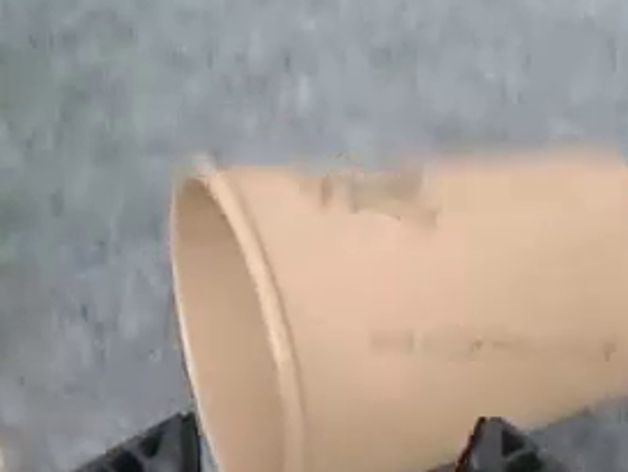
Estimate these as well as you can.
The paper cup at <438, 332>: more than 30 cm from the lens or not? True or false?
False.

Pixel <580, 406> vs pixel <44, 249>, which is nearer the lens? Tell me briefly.
The nearer one is pixel <580, 406>.

depth from camera for pixel <309, 130>
No need to be exact. Tell me briefly.
27 cm.

please estimate depth for pixel <523, 219>
No need to be exact. Tell me briefly.
Maybe 20 cm.

Report the point-to-point distance between pixel <580, 406> and the paper cup at <438, 332>. No need to be exact. Tell me briefly.
Straight line: 5 cm.

